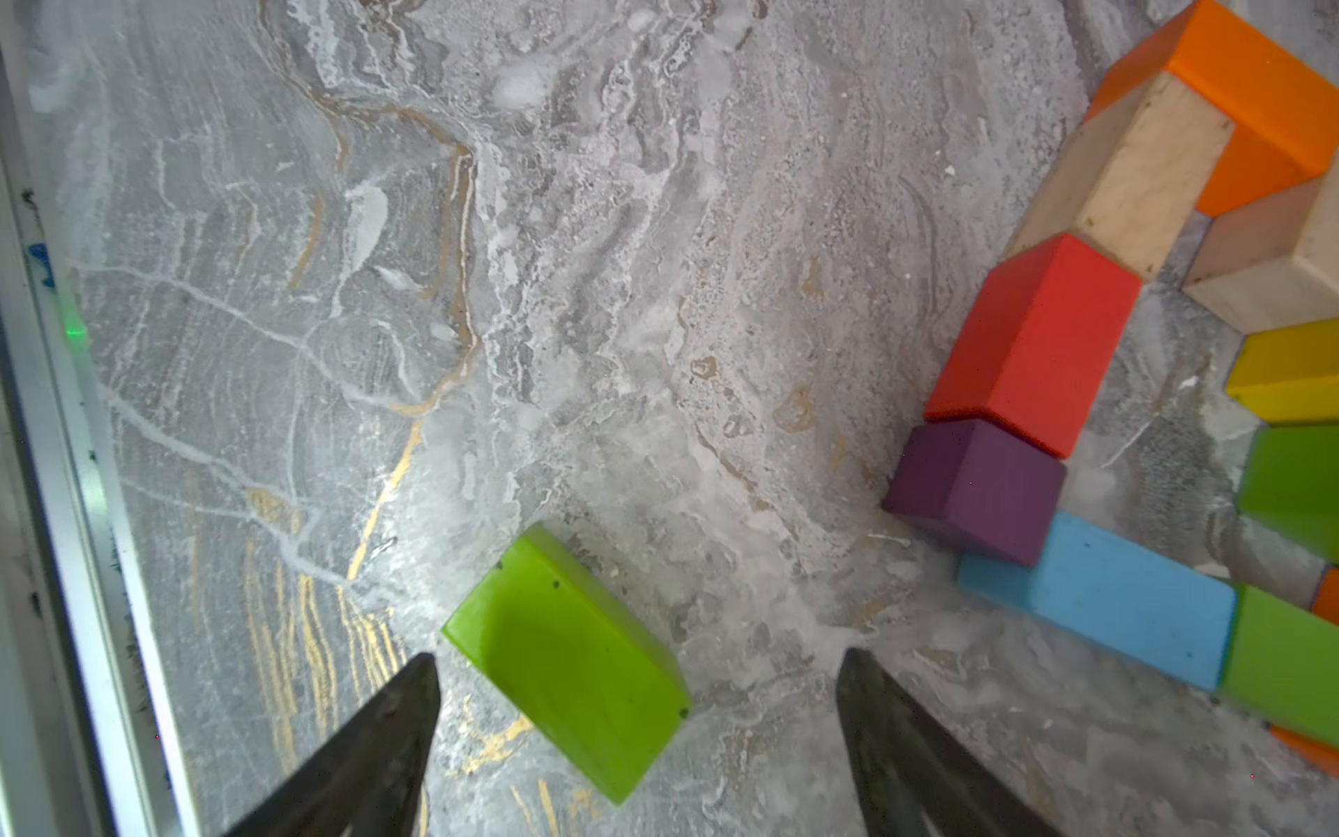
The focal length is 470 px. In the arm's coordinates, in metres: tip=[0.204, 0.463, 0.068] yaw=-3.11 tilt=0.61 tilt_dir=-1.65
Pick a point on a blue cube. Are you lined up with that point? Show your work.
Blue cube: at (1104, 588)
Spot straight below the gripper: (638, 642)
Gap right in the image: about 0.127 m
Gap up in the image: about 0.011 m
Image right, in the arm's axes = (cos(yaw), sin(yaw)) = (cos(-3.11), sin(-3.11)) = (-1.000, -0.032)
Image up, in the arm's axes = (-sin(yaw), cos(yaw)) = (0.032, -1.000)
Move = gap right * image right + gap up * image up = 0.127 * (-1.000, -0.032) + 0.011 * (0.032, -1.000) = (-0.127, -0.015) m
Goal = tip + move = (0.204, 0.463) + (-0.127, -0.015) = (0.077, 0.448) m
Distance to move = sqrt((-0.127)^2 + (-0.015)^2) = 0.128 m
Lined up (within 0.02 m)? 0.128 >= 0.02, so no
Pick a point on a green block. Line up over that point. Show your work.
Green block: at (560, 646)
Spot straight below the gripper: (638, 642)
Gap right in the image: about -0.020 m
Gap up in the image: about 0.000 m
Image right, in the arm's axes = (cos(yaw), sin(yaw)) = (cos(-3.11), sin(-3.11)) = (-1.000, -0.032)
Image up, in the arm's axes = (-sin(yaw), cos(yaw)) = (0.032, -1.000)
Move = gap right * image right + gap up * image up = -0.020 * (-1.000, -0.032) + 0.000 * (0.032, -1.000) = (0.020, 0.001) m
Goal = tip + move = (0.204, 0.463) + (0.020, 0.001) = (0.224, 0.464) m
Distance to move = sqrt(0.020^2 + 0.001^2) = 0.02002 m
Lined up already (within 0.02 m)? 0.02002 >= 0.02, so no
